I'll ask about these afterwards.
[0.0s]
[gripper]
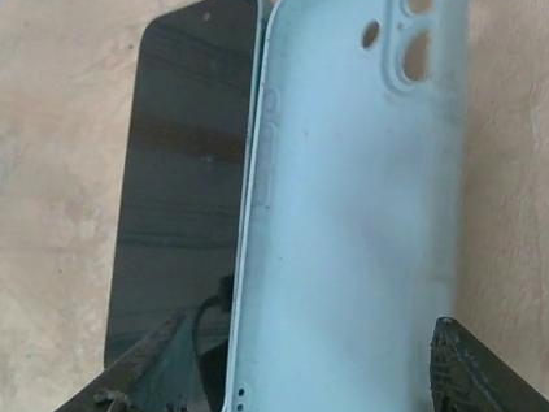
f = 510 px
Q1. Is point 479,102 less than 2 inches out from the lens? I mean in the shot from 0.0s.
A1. No.

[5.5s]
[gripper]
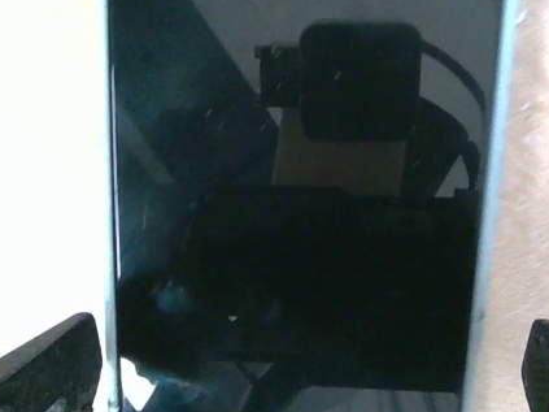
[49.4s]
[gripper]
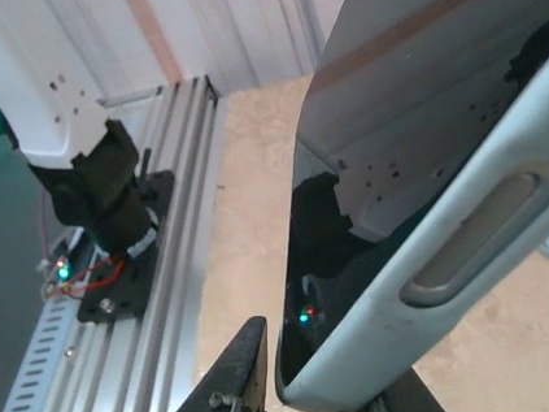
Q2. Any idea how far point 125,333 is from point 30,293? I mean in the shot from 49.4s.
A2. 5.8 inches.

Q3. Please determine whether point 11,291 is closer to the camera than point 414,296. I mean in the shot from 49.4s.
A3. No.

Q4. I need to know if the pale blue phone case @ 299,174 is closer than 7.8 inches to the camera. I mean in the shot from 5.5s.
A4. Yes.

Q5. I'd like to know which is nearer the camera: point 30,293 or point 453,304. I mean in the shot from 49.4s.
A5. Point 453,304.

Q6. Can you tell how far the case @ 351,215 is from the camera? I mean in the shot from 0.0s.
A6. 5.6 inches.

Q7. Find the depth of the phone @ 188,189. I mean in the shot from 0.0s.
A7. 7.2 inches.

